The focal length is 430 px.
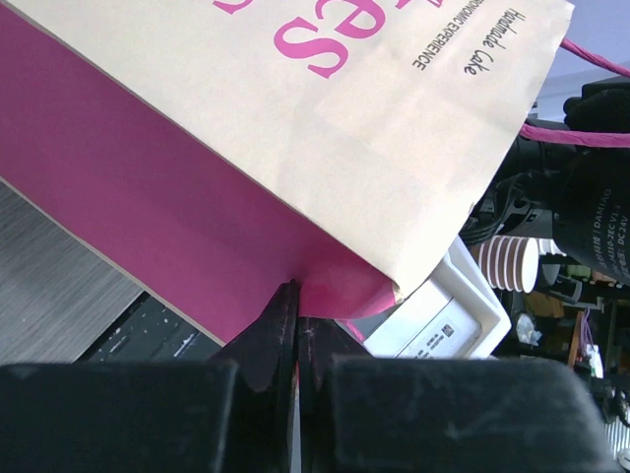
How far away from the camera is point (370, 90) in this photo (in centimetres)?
13.4

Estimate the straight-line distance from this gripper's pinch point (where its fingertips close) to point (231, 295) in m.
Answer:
0.025

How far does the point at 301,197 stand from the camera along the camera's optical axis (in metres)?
0.114

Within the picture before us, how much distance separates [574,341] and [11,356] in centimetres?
313.4

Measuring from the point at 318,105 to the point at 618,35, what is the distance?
0.666 m

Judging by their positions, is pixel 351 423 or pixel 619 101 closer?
pixel 351 423

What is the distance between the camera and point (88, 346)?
30.1cm

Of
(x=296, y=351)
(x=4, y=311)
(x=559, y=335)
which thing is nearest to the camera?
(x=296, y=351)

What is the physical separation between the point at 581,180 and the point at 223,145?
0.135 metres

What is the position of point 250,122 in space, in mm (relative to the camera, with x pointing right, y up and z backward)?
(-18, 32, -120)

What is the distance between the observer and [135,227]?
0.527 ft

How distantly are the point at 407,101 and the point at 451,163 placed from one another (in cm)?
2.5

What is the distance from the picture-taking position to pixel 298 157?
11.9 centimetres

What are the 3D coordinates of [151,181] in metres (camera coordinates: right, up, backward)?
(-0.054, 0.018, -0.138)

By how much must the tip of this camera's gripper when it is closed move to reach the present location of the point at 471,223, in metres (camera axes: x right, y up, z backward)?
(0.079, 0.025, -0.049)

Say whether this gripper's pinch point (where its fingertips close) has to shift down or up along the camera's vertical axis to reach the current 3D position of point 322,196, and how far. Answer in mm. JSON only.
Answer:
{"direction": "up", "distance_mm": 30}

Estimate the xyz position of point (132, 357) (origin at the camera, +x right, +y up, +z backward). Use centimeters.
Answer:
(-14.5, -9.5, -33.0)

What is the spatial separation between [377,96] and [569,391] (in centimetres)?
11.4

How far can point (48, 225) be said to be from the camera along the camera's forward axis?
27.7cm

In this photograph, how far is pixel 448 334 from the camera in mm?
134

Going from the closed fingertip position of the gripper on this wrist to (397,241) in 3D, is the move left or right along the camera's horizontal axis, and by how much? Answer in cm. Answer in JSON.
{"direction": "right", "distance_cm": 2.8}

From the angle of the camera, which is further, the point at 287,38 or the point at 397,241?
the point at 287,38

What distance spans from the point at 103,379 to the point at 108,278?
1.022 feet

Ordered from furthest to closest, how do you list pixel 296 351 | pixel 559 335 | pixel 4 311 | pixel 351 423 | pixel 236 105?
1. pixel 559 335
2. pixel 4 311
3. pixel 236 105
4. pixel 296 351
5. pixel 351 423

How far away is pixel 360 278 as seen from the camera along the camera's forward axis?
11.7cm

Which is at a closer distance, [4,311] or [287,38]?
[287,38]

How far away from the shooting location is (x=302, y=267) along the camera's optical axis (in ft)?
0.419
